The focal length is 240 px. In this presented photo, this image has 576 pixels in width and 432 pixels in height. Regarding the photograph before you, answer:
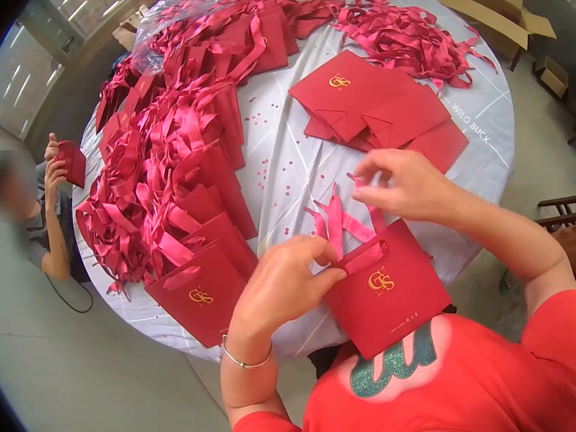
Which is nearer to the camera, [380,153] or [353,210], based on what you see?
[380,153]

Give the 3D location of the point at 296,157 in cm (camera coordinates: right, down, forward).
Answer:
(1.2, -9.0, 35.8)

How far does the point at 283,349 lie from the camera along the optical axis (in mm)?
290

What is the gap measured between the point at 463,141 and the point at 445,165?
0.07 m

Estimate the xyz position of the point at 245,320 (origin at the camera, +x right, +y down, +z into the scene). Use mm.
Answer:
(-42, 98, 208)

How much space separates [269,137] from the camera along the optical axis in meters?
0.38

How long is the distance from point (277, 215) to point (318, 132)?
5.65 inches

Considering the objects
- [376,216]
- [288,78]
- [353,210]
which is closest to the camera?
[376,216]

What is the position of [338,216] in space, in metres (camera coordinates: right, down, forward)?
(0.067, 0.001, 0.314)

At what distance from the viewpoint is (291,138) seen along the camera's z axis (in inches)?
14.68

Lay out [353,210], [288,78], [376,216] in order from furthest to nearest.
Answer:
[288,78]
[353,210]
[376,216]

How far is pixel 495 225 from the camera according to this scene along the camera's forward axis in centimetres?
18.6

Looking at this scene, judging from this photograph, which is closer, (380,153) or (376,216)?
(380,153)

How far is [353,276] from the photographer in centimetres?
26.8

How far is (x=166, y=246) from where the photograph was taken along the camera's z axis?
0.850 feet

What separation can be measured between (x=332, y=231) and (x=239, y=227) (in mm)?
127

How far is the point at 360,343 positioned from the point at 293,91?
39.0 centimetres

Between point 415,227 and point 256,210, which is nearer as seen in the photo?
point 415,227

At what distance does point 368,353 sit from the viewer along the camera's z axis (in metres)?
0.26

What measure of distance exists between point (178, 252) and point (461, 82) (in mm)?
572

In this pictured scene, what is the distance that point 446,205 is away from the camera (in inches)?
7.70

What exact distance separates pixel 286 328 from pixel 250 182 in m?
0.22

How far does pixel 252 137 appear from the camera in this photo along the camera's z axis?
39.0 centimetres
